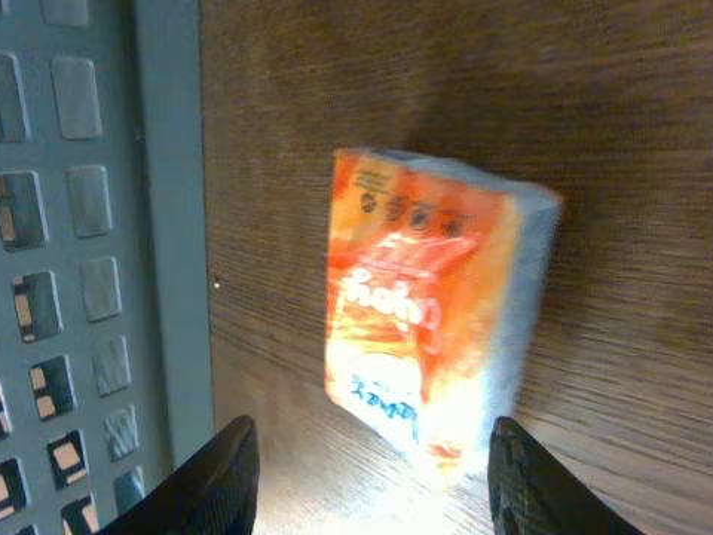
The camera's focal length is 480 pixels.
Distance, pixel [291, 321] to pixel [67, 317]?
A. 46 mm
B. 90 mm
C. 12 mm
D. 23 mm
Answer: B. 90 mm
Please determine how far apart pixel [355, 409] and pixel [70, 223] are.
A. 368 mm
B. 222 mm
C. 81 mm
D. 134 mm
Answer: D. 134 mm
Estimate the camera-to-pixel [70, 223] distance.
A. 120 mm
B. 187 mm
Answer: B. 187 mm
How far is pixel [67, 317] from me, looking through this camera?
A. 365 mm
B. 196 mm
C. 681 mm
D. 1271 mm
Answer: B. 196 mm
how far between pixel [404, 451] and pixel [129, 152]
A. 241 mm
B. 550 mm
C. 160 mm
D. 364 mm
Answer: C. 160 mm
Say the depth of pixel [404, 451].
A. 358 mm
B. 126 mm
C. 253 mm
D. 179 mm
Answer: B. 126 mm
